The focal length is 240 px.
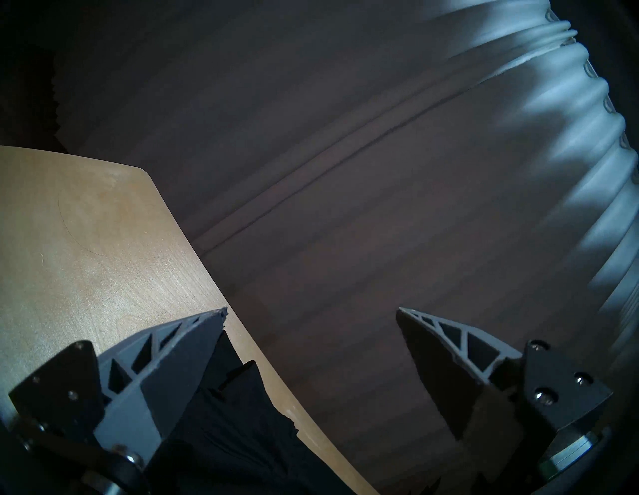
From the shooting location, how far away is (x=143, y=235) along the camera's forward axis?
12.53 inches

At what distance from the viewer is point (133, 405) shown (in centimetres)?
5.3

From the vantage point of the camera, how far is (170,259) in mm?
347

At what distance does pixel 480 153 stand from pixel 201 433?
114.5cm

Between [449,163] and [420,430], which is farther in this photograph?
[420,430]

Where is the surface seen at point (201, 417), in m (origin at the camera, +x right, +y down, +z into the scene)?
(-0.125, 0.187, 0.237)

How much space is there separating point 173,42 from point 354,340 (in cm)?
148.7

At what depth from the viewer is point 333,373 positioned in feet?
3.247

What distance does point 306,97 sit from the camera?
87.1 centimetres

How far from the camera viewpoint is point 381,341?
0.962m

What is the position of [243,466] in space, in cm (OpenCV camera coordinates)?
(-8.2, 25.4, 23.7)

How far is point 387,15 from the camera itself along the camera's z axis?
0.808 metres

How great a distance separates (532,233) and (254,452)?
3.919 ft

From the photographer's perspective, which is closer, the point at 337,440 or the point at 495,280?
the point at 495,280

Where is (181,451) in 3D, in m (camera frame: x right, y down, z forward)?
(-0.126, 0.194, 0.187)

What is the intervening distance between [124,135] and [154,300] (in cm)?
105.3

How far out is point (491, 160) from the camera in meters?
0.867

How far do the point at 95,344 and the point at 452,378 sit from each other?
27.0 cm

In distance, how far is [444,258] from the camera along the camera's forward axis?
0.913 m

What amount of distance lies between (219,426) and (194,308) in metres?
0.161

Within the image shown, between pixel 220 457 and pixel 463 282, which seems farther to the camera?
pixel 463 282
